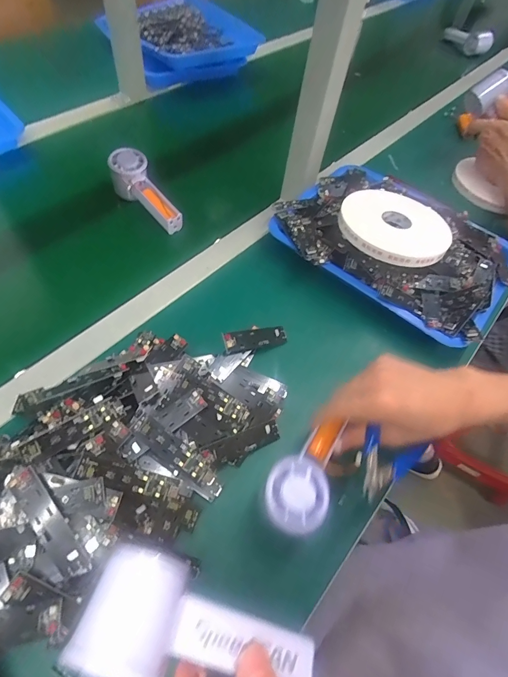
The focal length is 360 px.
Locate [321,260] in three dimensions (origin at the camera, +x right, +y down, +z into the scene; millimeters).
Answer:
(94, -109, 510)

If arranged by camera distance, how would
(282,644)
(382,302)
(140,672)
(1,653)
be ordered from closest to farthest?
(140,672), (282,644), (1,653), (382,302)

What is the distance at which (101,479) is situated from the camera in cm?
31.4

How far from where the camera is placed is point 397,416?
327 mm

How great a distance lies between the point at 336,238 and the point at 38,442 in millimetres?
442

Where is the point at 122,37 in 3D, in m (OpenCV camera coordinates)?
(-0.252, -0.576, 0.695)

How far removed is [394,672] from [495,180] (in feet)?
2.461

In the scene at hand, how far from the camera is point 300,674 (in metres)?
0.231

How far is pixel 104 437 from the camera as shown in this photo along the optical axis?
1.081ft

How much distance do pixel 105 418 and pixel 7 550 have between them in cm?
12.1

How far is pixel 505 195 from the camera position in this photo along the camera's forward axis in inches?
25.71

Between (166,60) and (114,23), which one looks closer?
(114,23)

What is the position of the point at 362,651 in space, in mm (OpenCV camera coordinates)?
(98, 282, 327)

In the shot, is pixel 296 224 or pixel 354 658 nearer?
pixel 354 658

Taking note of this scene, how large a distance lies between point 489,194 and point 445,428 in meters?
0.554

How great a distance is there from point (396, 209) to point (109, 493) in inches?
19.72

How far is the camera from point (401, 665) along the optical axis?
28.5 centimetres

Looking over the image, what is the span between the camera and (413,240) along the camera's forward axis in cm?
50.2

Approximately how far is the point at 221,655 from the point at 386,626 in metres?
0.177

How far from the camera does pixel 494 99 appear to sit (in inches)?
26.86

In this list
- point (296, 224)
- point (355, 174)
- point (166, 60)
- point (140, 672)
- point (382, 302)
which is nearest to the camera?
point (140, 672)

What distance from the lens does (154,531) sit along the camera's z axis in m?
0.336

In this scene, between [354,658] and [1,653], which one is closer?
[1,653]
